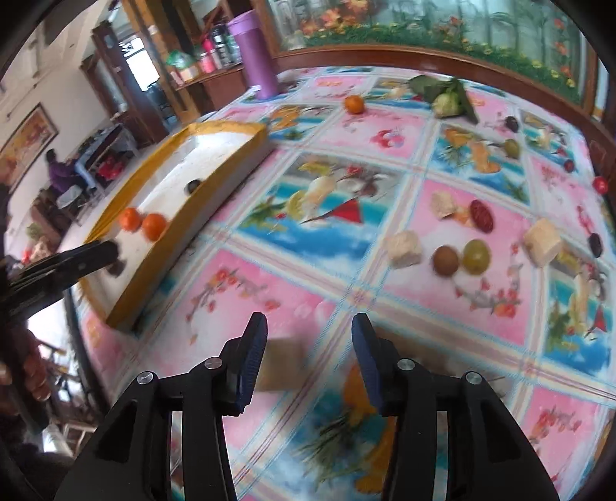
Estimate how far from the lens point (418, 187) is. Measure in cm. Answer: Estimated at 19.7 cm.
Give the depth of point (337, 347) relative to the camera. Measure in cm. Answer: Approximately 14.3 cm.
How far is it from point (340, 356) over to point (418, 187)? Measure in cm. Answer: Looks like 16.3 cm.
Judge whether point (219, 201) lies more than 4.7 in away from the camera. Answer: yes
